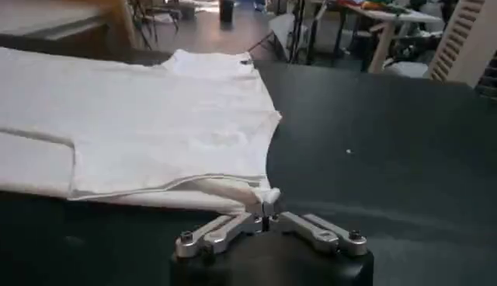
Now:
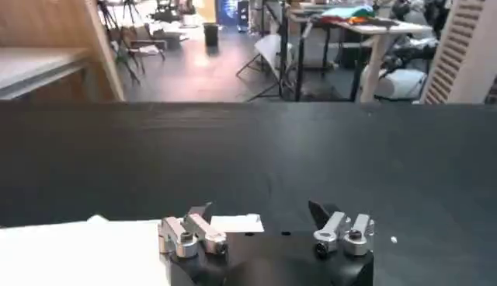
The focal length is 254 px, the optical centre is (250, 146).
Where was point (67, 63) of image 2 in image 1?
[93, 15]
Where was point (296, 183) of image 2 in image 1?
[286, 113]
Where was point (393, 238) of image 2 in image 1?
[350, 149]
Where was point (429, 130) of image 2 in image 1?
[403, 93]
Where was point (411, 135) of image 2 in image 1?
[386, 95]
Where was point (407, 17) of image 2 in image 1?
[423, 8]
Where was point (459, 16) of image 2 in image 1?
[464, 8]
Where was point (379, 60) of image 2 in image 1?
[386, 47]
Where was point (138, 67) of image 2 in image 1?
[151, 34]
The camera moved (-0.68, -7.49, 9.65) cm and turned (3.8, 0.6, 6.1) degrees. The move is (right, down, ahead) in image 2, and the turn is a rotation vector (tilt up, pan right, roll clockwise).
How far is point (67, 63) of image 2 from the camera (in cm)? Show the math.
In image 1: (93, 15)
Lens distortion: small
With the camera's turn undone = (93, 15) rotated by (-3.8, -0.6, -6.1) degrees = (82, 52)
Disparity in x = 82 - 67 = 15 px
Pixels from centre = 82 - 250 = -168 px
Depth = (focal length * move right - pixels from centre * move ahead) / disparity = (254 * (-0.68) - (-168) * 9.65) / 15 = (-172.72 - (-1621.2)) / 15 = 1448.48 / 15 = 96.6 cm
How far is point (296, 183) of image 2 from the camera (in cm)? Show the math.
In image 1: (286, 113)
Lens distortion: small
With the camera's turn undone = (286, 113) rotated by (-3.8, -0.6, -6.1) degrees = (280, 127)
Disparity in y = 127 - 183 = -56 px
Pixels from centre = 127 - 146 = -19 px
Depth = (focal length * move down - pixels from centre * move ahead) / disparity = (254 * (-7.49) - (-19) * 9.65) / (-56) = (-1902.46 - (-183.35)) / (-56) = -1719.11 / (-56) = 30.7 cm
